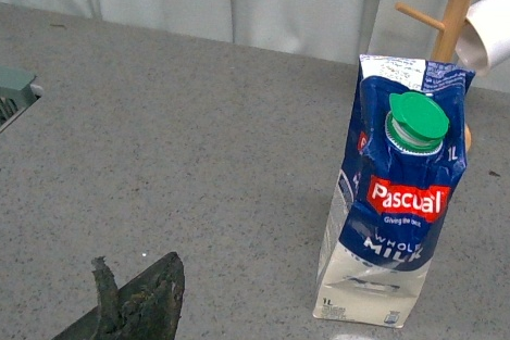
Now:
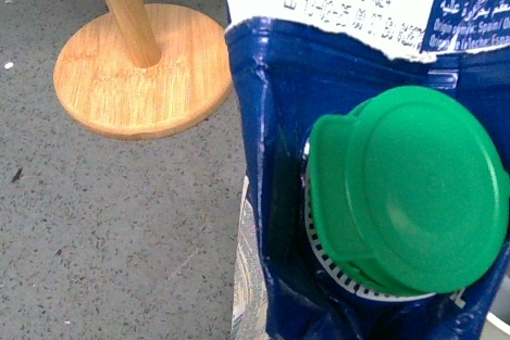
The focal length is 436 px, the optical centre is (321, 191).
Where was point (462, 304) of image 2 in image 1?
on the gripper
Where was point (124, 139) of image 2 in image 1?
hidden
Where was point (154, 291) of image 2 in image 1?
hidden
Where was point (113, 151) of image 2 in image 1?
hidden
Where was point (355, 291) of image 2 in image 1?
on the gripper
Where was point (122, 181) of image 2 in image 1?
hidden
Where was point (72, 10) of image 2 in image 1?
hidden
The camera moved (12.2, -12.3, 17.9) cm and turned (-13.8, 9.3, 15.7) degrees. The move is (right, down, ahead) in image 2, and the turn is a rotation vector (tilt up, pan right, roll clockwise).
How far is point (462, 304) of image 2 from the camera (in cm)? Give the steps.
Same point in image 1: it moves with the camera, so can't triangulate
Depth ≈ 6.6 cm
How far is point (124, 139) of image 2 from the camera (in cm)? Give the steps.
Same point in image 1: hidden, so can't triangulate
Depth ≈ 29.4 cm
